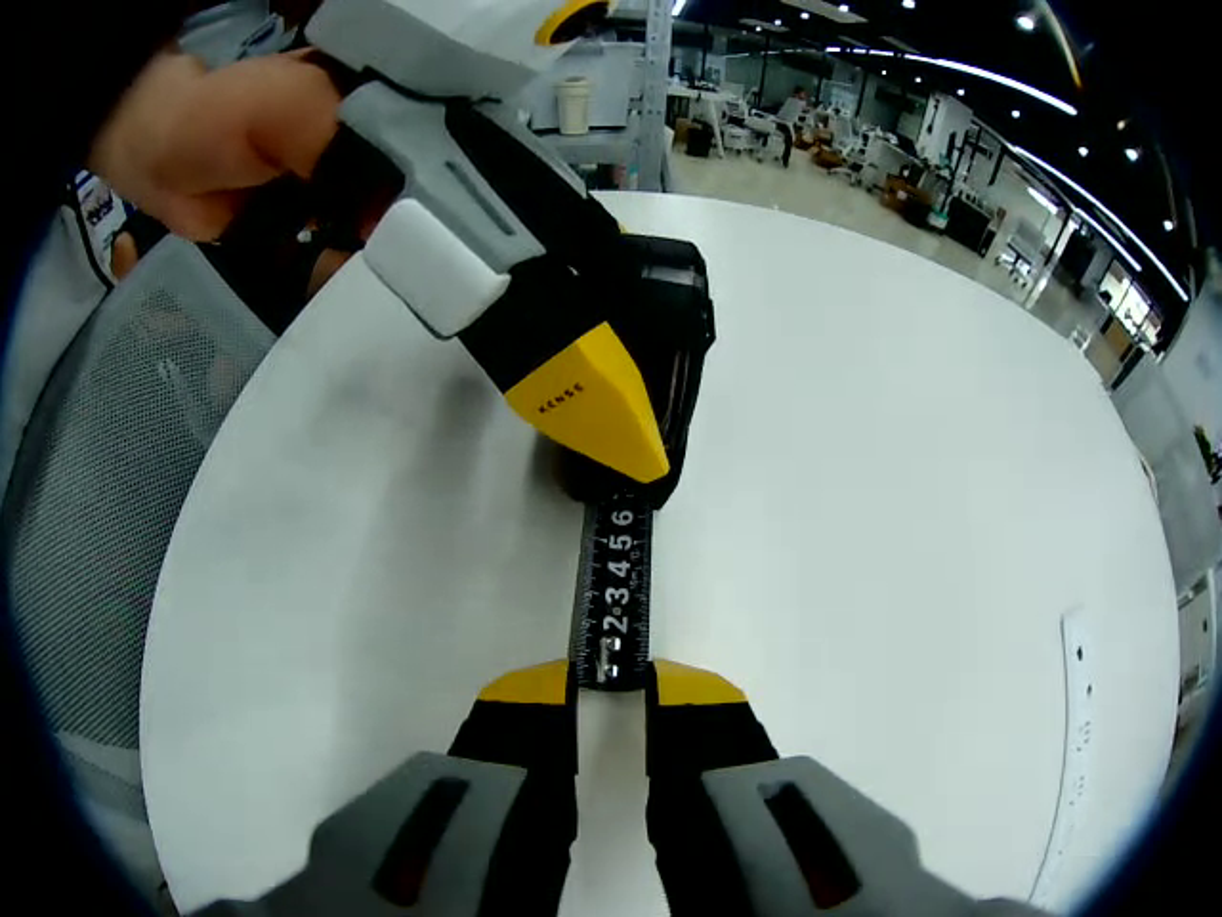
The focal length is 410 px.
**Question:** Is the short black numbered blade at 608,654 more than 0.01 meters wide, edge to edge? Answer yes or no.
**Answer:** Yes.

